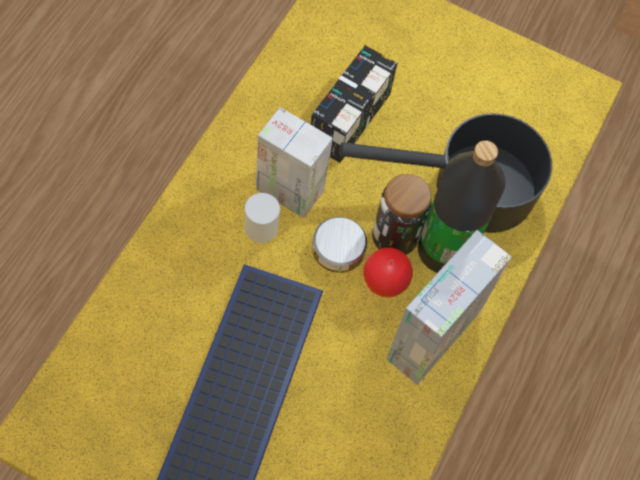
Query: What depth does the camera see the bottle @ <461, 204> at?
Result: 4.8 ft.
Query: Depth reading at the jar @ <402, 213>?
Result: 5.0 ft.
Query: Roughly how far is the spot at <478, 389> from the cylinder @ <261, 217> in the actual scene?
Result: 3.4 ft.
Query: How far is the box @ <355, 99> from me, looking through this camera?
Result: 5.5 ft.
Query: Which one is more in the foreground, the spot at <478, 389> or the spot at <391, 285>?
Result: The spot at <391, 285>.
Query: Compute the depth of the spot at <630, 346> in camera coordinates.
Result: 8.2 ft.
